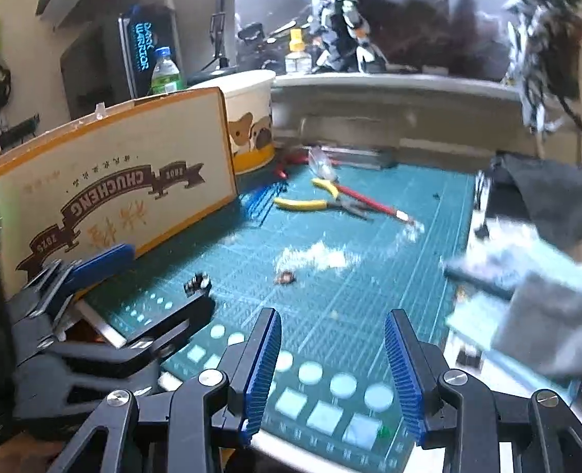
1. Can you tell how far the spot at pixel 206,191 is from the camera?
Roughly 380 mm from the viewpoint.
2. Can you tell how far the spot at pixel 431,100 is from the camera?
Roughly 470 mm from the viewpoint.
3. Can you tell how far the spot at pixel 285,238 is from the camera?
Roughly 327 mm from the viewpoint.
